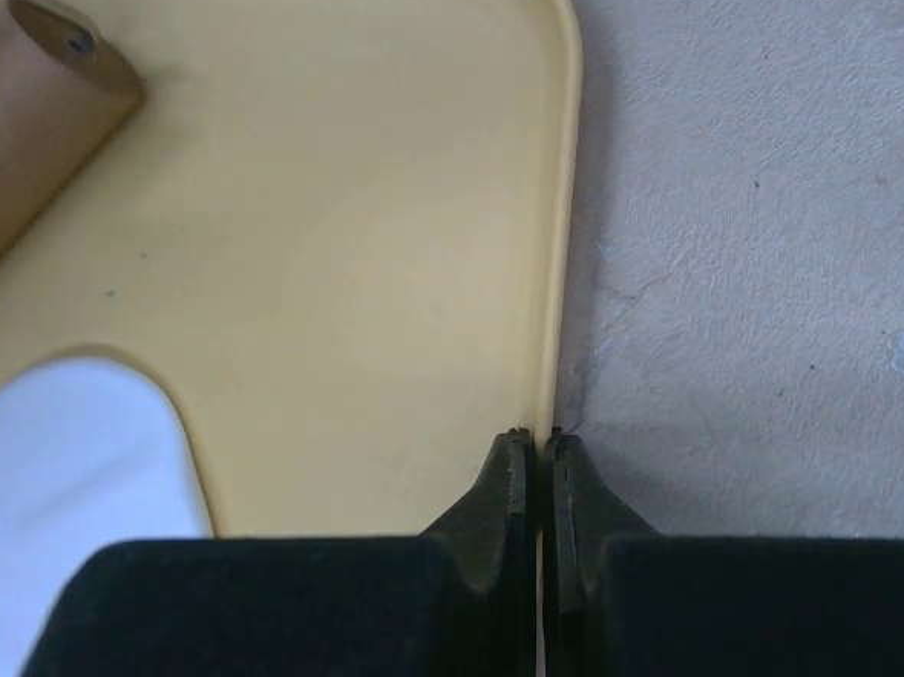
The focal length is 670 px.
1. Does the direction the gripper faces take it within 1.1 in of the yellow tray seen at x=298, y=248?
nope
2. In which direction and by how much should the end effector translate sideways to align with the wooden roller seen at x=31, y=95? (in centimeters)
left by 11.5 cm
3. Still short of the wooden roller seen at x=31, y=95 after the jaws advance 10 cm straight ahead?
nope
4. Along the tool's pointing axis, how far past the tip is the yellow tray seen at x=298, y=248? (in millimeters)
41 mm
